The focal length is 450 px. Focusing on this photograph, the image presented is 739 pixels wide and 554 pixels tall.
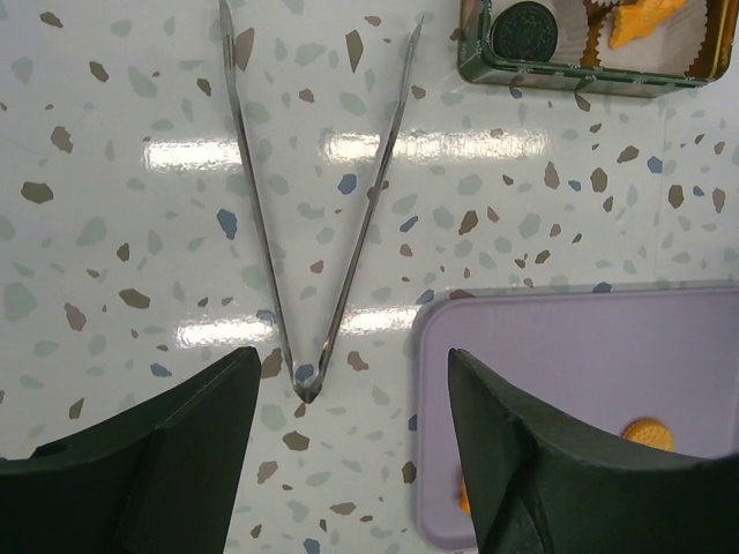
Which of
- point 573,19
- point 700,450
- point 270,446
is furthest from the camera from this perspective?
point 700,450

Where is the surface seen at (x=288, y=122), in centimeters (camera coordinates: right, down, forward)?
(-6.1, -10.9, 31.0)

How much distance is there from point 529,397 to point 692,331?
0.374m

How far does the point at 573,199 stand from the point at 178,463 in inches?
13.46

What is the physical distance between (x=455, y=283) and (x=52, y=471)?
0.313 meters

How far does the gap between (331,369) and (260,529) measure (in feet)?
0.482

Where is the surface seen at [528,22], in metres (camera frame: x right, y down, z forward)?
(0.103, -0.175, 0.302)

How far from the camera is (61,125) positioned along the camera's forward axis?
0.950 ft

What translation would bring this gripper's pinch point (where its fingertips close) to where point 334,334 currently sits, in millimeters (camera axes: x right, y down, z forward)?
(-24, 16, 191)

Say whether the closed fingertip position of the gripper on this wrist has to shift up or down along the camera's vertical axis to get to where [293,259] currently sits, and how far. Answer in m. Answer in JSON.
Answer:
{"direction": "up", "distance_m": 0.040}

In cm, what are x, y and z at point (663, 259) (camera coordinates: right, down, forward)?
(23.9, -1.8, 37.2)

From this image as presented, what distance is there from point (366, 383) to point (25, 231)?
260mm

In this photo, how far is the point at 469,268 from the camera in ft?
1.142

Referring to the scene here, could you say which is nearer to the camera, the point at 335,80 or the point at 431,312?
the point at 335,80

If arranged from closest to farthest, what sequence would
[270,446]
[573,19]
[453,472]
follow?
[573,19]
[270,446]
[453,472]

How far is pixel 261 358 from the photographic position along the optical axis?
33.7 cm

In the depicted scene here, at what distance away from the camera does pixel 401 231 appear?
0.335 metres

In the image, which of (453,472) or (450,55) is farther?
(453,472)

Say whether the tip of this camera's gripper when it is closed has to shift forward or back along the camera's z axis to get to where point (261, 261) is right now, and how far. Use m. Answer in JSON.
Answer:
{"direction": "forward", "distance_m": 0.176}

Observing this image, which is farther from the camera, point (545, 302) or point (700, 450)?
point (700, 450)

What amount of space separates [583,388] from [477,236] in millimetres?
163

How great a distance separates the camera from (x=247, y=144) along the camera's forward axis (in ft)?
1.011

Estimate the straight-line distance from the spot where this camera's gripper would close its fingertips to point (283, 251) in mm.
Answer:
192

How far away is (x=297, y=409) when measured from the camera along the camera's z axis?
34.8 cm

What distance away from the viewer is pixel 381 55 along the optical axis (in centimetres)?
31.1

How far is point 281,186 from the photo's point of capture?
31.7cm

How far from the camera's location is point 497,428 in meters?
0.090
